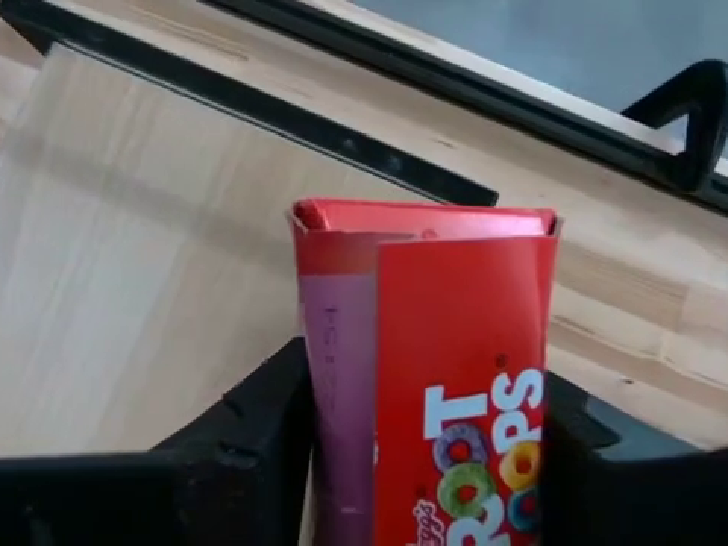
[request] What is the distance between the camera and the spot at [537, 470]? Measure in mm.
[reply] Approx. 71 millimeters.
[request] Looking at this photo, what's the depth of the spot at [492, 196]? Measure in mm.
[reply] Approx. 182 millimeters.
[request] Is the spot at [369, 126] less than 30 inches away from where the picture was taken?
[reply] Yep.
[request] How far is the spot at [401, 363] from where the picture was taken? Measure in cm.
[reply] Approx. 6.8 centimeters.
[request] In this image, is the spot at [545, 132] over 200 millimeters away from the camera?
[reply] Yep.
